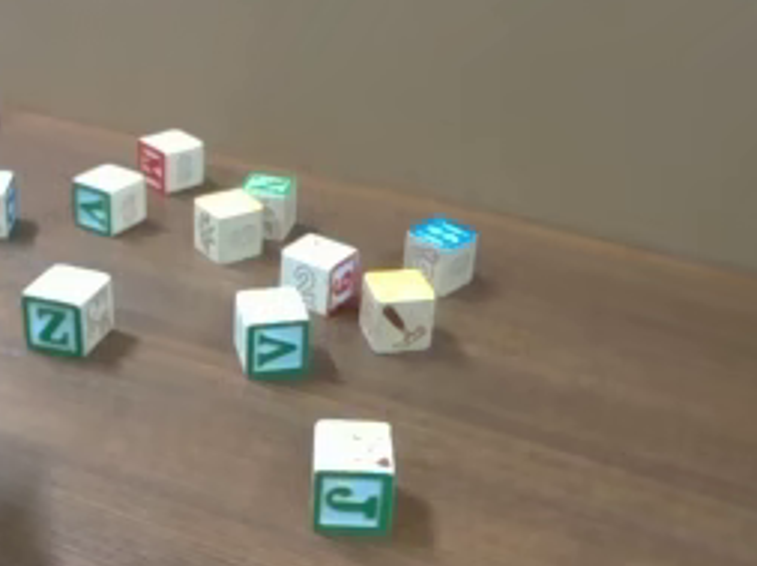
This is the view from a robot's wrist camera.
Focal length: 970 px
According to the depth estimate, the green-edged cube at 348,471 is 351 mm from the camera.
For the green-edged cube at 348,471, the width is 29 mm.
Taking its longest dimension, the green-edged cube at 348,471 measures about 42 mm.
